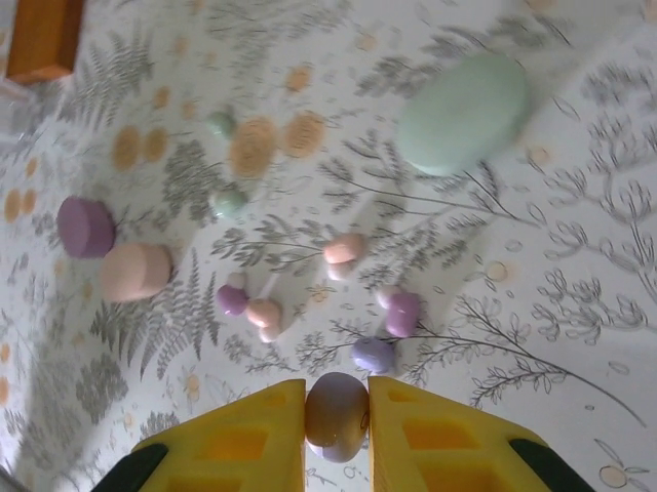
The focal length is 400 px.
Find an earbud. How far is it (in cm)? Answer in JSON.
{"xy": [336, 415], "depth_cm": 8.3}
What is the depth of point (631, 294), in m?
0.156
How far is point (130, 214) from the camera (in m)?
0.332
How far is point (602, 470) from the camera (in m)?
0.156
